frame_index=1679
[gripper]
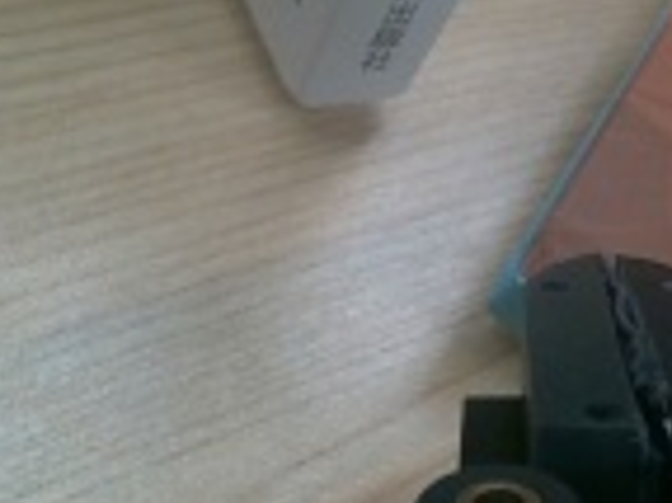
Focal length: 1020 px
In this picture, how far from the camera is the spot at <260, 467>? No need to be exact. 120 millimetres.
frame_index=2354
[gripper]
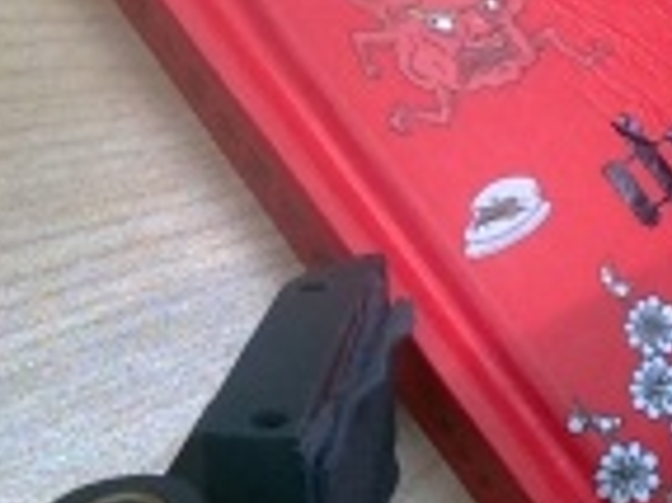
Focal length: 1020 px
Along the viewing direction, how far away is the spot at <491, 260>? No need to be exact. 100 millimetres.
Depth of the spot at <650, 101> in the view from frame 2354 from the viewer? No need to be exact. 115 millimetres.
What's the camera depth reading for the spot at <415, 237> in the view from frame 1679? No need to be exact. 136 millimetres.
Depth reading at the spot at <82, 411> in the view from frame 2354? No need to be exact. 106 millimetres.
